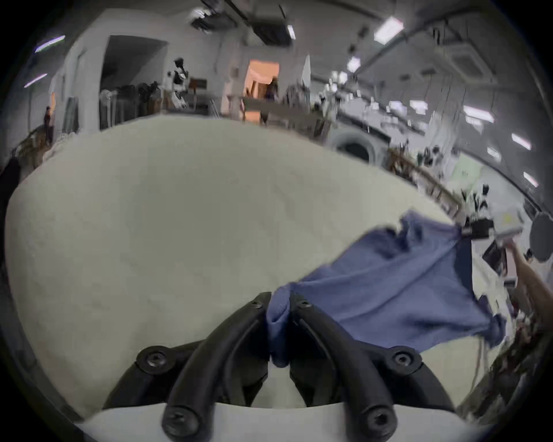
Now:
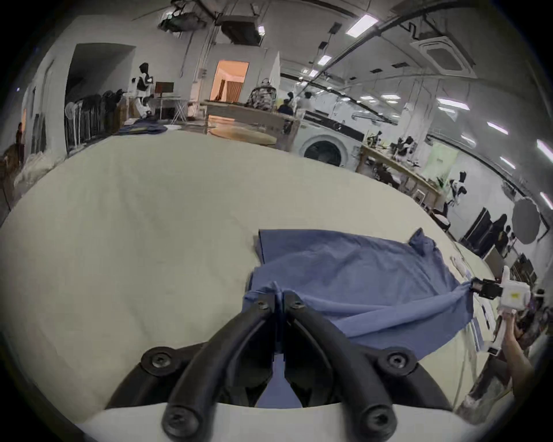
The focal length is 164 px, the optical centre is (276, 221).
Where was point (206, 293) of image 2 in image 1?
[272, 201]
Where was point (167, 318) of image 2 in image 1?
[241, 210]
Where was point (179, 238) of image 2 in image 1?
[248, 172]
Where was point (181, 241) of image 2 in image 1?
[250, 174]
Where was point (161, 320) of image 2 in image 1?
[236, 210]
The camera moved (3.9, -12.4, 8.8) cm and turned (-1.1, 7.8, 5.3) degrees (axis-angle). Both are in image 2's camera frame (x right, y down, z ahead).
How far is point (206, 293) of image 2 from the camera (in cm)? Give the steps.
Same point in image 1: (272, 201)
Lens distortion: too large to triangulate
Depth by eye: about 17.8 cm
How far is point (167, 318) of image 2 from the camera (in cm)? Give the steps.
Same point in image 1: (241, 210)
Lens distortion: too large to triangulate
Depth by eye: about 13.6 cm
